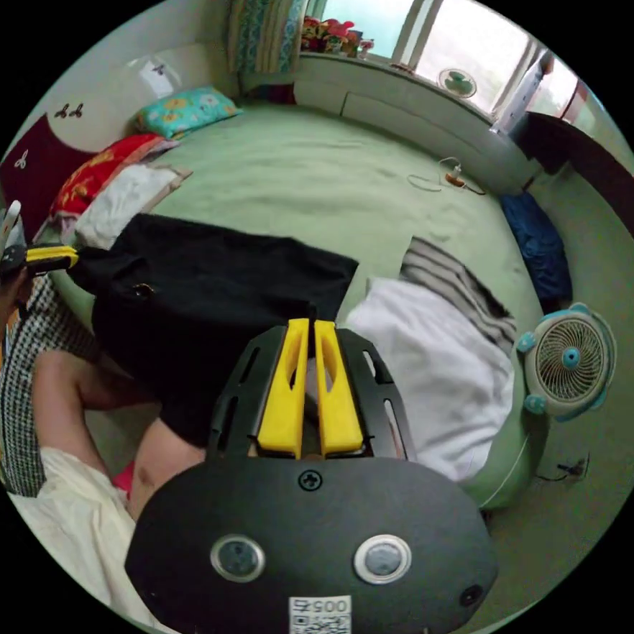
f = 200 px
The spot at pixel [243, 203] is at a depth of 42.2 cm.
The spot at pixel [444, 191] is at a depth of 66.1 cm.
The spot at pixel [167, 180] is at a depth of 41.4 cm.
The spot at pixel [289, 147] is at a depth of 59.8 cm.
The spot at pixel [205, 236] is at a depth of 36.8 cm.
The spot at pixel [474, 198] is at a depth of 72.4 cm.
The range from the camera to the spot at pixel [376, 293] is 24.4 cm.
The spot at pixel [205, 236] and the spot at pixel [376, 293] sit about 36.3 cm from each other.
